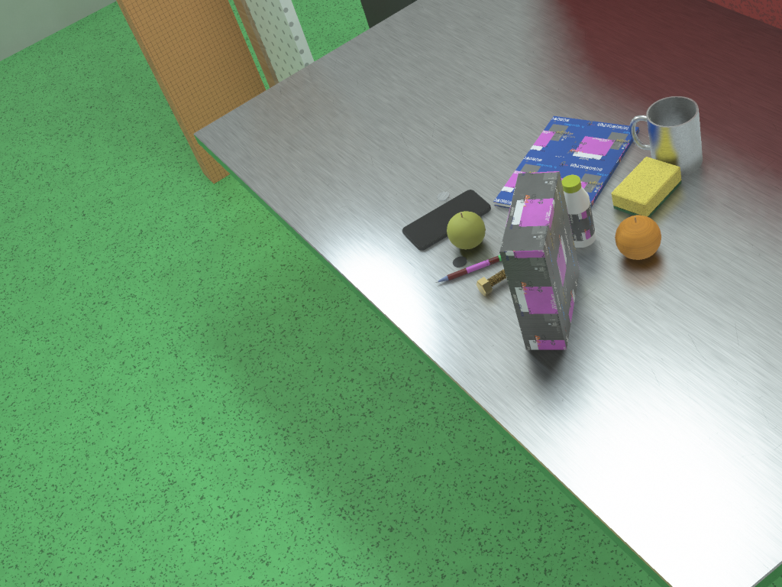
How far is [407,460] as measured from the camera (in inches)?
94.92

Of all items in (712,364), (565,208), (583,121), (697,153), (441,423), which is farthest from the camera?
(441,423)

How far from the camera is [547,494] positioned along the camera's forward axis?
7.370 ft

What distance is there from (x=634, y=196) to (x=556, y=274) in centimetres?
29.6

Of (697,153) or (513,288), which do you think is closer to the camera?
(513,288)

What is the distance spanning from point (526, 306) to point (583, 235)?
239 millimetres

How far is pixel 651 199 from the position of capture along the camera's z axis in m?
1.707

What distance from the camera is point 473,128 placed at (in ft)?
6.667

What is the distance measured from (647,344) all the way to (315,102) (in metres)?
1.017

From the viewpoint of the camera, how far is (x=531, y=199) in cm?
151.5

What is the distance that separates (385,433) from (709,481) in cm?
121.0

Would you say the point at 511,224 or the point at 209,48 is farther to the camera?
the point at 209,48

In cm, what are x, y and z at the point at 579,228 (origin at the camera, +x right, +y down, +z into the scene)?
(30.6, -10.5, 169.1)

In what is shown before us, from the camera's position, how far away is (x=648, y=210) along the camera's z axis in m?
1.714

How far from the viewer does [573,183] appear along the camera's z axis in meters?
1.646

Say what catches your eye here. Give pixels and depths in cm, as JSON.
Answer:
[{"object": "bottle", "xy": [579, 212], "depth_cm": 166.6}, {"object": "phone", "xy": [441, 217], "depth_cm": 185.8}]

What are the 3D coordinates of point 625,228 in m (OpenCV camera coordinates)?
(0.367, -0.101, 1.634)

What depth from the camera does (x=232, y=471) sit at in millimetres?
2529
